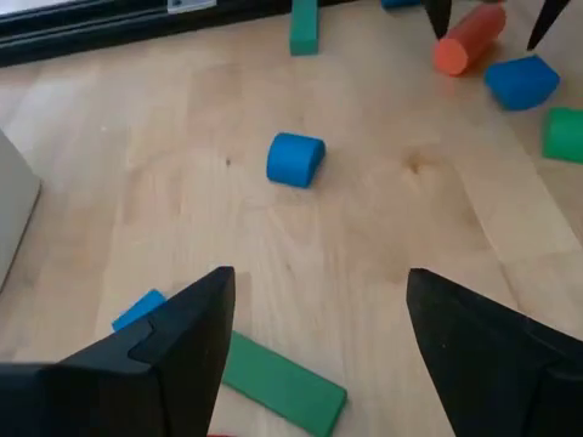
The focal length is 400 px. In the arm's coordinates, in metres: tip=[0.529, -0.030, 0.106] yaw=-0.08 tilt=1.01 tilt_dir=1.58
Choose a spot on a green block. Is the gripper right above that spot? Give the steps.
Green block: pixel (304, 398)
Where the gripper would land: (337, 384)
Offset right in the picture ≈ -0.016 m
Offset up in the picture ≈ -0.005 m
Picture right, in the arm's axes = (cos(yaw), sin(yaw)) = (cos(-0.08), sin(-0.08)) = (0.997, -0.080)
Picture up, in the arm's axes = (-sin(yaw), cos(yaw)) = (0.080, 0.997)
Move = offset right × picture right + offset up × picture up = -0.016 × (0.997, -0.080) + (-0.005) × (0.080, 0.997) = (-0.016, -0.004) m
Target = tip + move = (0.529, -0.030) + (-0.016, -0.004) = (0.513, -0.034) m
Length of the move = √((-0.016)² + (-0.004)²) = 0.016 m
Lined up (within 0.02 m)? 0.016 < 0.02, so yes
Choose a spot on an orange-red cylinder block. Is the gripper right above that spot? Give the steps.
Orange-red cylinder block: pixel (460, 47)
Where the gripper would land: (337, 384)
Offset right in the picture ≈ 0.110 m
Offset up in the picture ≈ 0.230 m
Picture right, in the arm's axes = (cos(yaw), sin(yaw)) = (cos(-0.08), sin(-0.08)) = (0.997, -0.080)
Picture up, in the arm's axes = (-sin(yaw), cos(yaw)) = (0.080, 0.997)
Move = offset right × picture right + offset up × picture up = 0.110 × (0.997, -0.080) + 0.230 × (0.080, 0.997) = (0.128, 0.221) m
Target = tip + move = (0.529, -0.030) + (0.128, 0.221) = (0.657, 0.191) m
Length of the move = √(0.128² + 0.221²) = 0.255 m
Lined up (within 0.02 m)? 0.255 ≥ 0.02, so no
